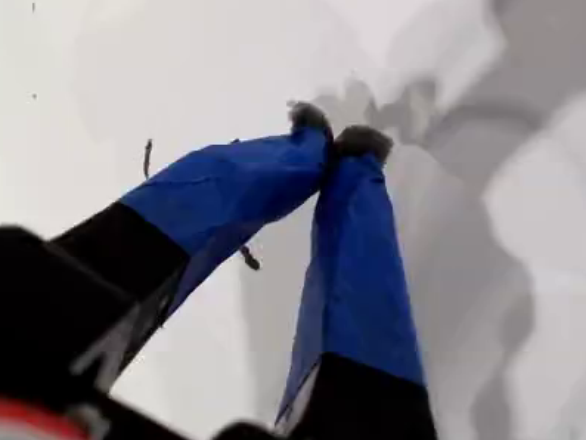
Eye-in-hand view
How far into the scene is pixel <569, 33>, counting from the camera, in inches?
approx. 6.9 in
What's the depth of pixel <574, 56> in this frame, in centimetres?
approx. 17.5 cm
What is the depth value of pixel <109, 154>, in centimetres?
approx. 25.2 cm
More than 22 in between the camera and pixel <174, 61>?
no
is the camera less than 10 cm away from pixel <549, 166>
no
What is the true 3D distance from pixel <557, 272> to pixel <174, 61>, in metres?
approx. 0.133 m
